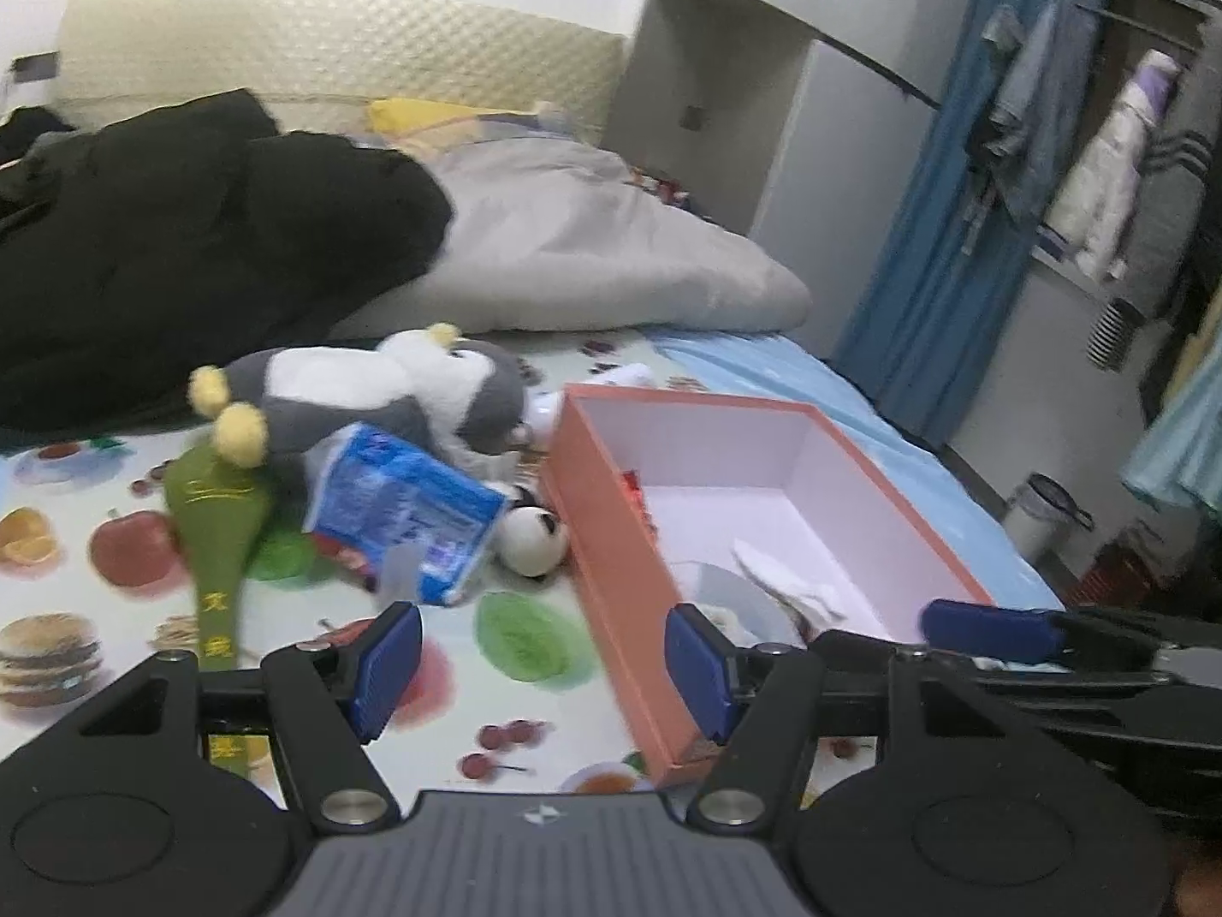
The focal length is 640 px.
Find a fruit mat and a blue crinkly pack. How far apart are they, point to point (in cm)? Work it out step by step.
Fruit mat: at (76, 547), depth: about 41.8 cm
Blue crinkly pack: at (410, 513), depth: about 48.2 cm
Offset across the image: about 28.2 cm
Depth offset = 48.2 - 41.8 = 6.4 cm
Total distance = sqrt(offset across the image^2 + depth offset^2) = sqrt(28.2^2 + 6.4^2) = 28.9 cm
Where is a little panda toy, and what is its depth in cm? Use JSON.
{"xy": [538, 538], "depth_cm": 49.8}
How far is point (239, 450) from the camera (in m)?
0.45
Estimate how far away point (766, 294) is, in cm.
110.4
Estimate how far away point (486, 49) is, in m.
1.66
